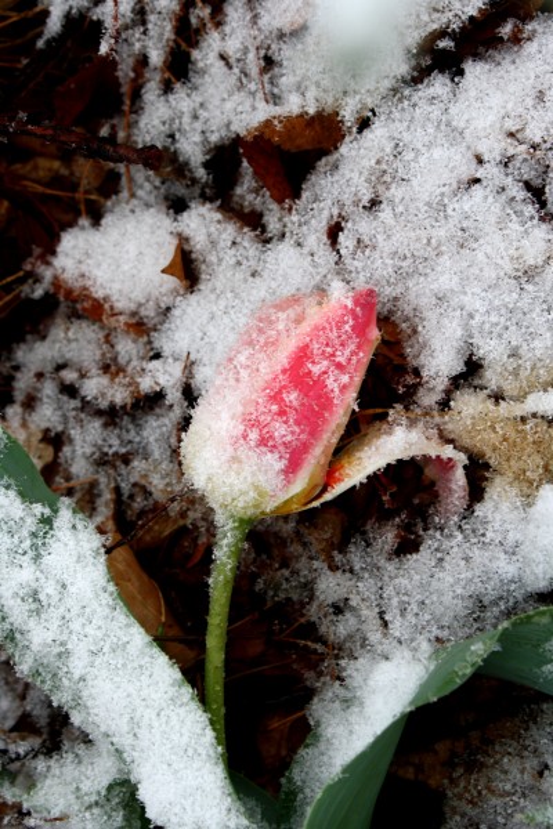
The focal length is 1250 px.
What distance is the dead leaf near (148,604) from the camera at? I need it in cm.
32.9 cm from the camera.
What distance is the tulip near (289,437) from the camera at? I need it in cm.
27.3 cm from the camera.
What distance is the green stem from the camera at? I need it in cm.
28.9 cm from the camera.
what length is the tulip near (289,437)
I need it in cm.
My estimate is 10.7 cm.
